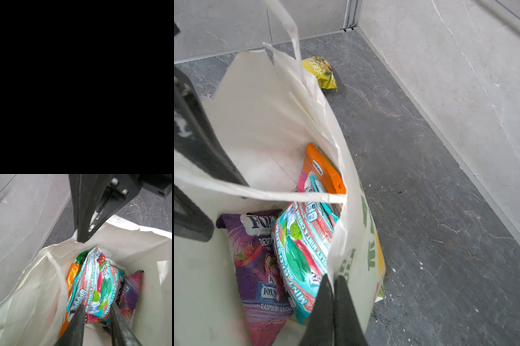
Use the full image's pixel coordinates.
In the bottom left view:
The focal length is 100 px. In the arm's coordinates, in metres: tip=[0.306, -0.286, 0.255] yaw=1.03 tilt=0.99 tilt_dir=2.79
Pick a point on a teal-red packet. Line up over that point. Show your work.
Teal-red packet: pixel (94, 285)
Where the gripper would land: (119, 310)
Gap right in the image ≈ -0.032 m
Gap up in the image ≈ 0.042 m
Image right, in the arm's axes = (cos(yaw), sin(yaw)) = (cos(1.03), sin(1.03)) = (0.515, 0.857)
Image up, in the arm's axes = (-sin(yaw), cos(yaw)) = (-0.857, 0.515)
Move = gap right × image right + gap up × image up = -0.032 × (0.515, 0.857) + 0.042 × (-0.857, 0.515) = (-0.052, -0.006) m
Target = tip + move = (0.306, -0.286) + (-0.052, -0.006) = (0.254, -0.292) m
Distance to move = √((-0.052)² + (-0.006)²) = 0.052 m
Lined up already (within 0.02 m)? 0.052 ≥ 0.02, so no
